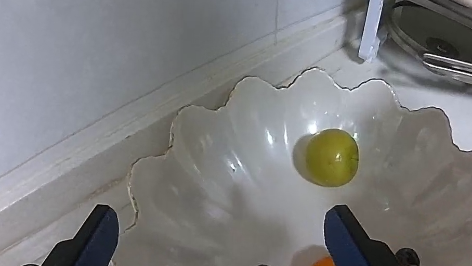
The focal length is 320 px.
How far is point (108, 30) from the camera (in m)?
0.223
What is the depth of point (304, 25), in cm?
37.9
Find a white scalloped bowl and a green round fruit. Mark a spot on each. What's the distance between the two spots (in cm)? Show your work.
White scalloped bowl: at (224, 187), depth ≈ 25.3 cm
Green round fruit: at (330, 156), depth ≈ 24.0 cm
Offset across the image ≈ 8.7 cm
Depth offset = 25.3 - 24.0 = 1.3 cm
Straight-line distance = √(offset across the image² + depth offset²) = √(8.7² + 1.3²) = 8.8 cm
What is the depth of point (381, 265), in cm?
7.3
